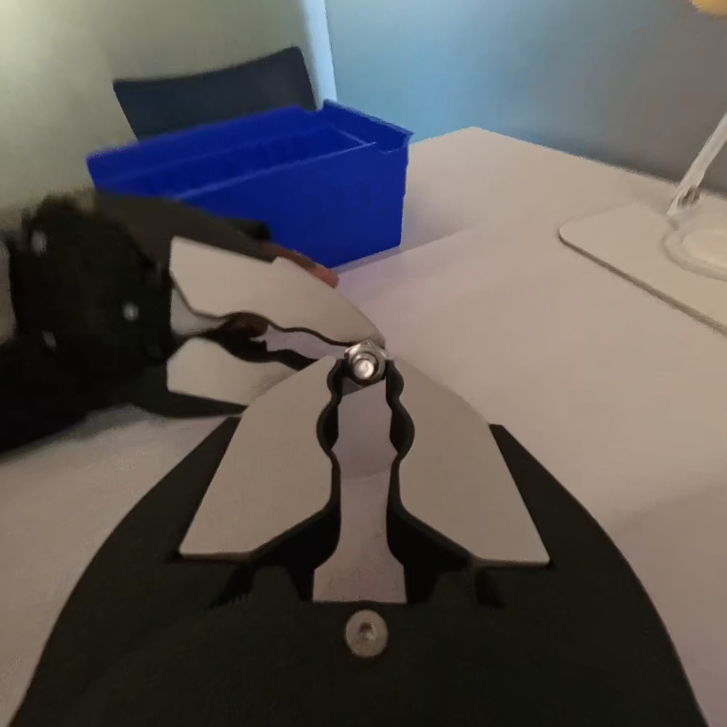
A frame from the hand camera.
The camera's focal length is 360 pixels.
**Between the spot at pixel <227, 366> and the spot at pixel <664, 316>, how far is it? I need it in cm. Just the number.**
30.4

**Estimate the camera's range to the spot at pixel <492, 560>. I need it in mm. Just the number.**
59

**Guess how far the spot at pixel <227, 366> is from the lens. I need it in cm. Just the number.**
15.2

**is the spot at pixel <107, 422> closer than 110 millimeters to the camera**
no

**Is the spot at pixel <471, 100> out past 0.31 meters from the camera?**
yes

